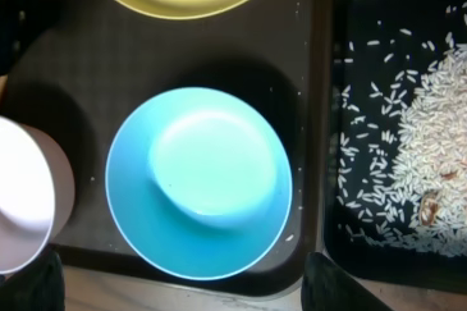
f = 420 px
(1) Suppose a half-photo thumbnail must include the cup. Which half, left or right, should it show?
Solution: left
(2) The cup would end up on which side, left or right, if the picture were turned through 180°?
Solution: right
